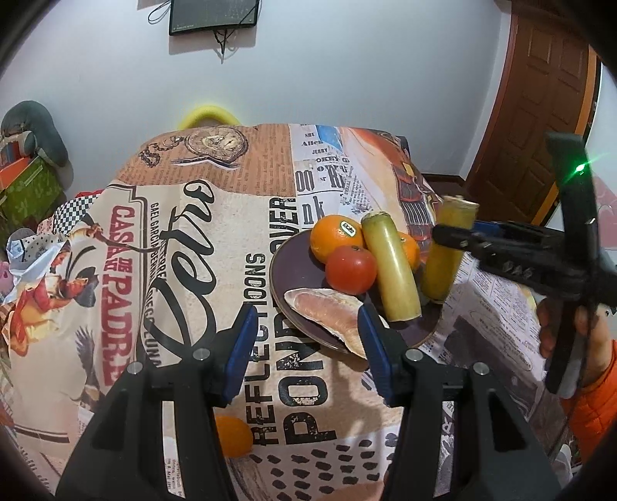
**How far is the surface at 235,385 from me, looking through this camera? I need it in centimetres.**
It's roughly 6.9 cm from the lens.

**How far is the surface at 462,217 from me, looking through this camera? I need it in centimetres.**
It's roughly 17.5 cm from the lens.

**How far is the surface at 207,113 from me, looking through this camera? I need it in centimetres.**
It's roughly 93.7 cm from the lens.

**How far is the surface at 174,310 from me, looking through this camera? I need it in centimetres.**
It's roughly 20.2 cm from the lens.

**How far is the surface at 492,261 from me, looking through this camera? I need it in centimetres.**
It's roughly 11.7 cm from the lens.

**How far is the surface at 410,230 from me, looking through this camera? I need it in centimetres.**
It's roughly 34.0 cm from the lens.

